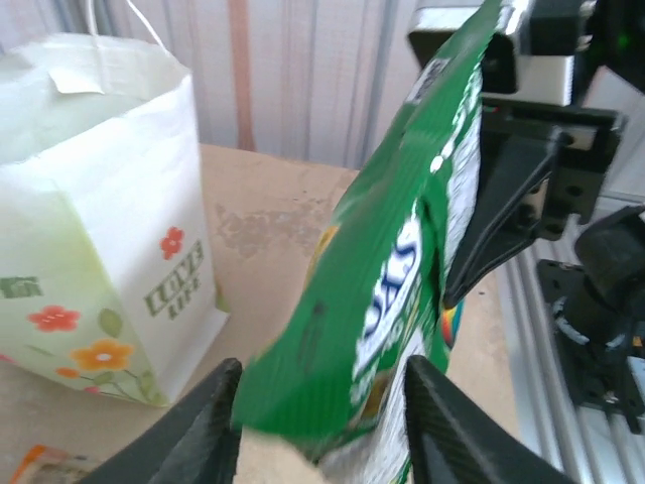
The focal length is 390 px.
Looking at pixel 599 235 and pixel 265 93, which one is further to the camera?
pixel 265 93

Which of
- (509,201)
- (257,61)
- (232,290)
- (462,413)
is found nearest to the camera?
(462,413)

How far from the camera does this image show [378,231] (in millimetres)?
73

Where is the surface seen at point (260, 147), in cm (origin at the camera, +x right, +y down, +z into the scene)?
(-11.0, -17.4, 74.8)

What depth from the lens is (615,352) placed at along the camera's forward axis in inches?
16.51

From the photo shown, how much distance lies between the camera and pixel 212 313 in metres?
0.412

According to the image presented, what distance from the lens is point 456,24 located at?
13.8 centimetres

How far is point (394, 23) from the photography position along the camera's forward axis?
56.2 centimetres

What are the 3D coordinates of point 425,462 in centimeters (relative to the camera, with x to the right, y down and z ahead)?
(2.2, 4.5, 7.9)

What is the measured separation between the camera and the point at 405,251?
0.078 meters

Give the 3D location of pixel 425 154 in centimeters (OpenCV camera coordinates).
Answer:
(2.3, -1.8, 8.3)

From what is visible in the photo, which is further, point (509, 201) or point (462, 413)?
point (509, 201)

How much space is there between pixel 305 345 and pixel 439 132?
55mm

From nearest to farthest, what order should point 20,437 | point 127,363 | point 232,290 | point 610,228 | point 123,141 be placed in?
point 123,141
point 127,363
point 20,437
point 610,228
point 232,290

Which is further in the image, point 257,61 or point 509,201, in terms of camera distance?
point 257,61

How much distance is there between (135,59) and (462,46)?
0.987ft

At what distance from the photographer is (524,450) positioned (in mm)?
58

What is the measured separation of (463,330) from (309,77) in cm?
45.2

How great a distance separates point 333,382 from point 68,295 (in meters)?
0.244

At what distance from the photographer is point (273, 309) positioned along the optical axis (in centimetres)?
44.7

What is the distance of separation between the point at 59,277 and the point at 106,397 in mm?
183

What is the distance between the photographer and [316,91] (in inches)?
25.72

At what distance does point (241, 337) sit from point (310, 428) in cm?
37.3
